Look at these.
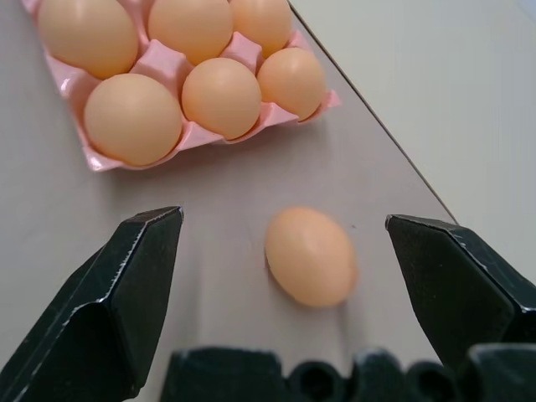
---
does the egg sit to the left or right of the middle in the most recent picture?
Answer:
Left.
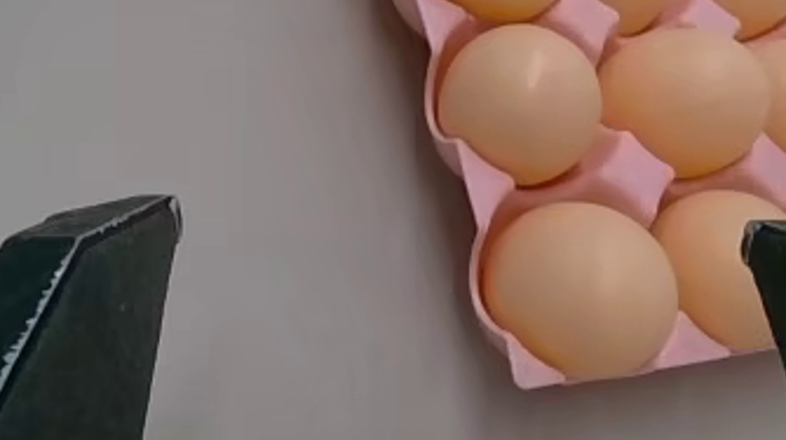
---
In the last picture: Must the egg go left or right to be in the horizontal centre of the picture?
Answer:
Left.
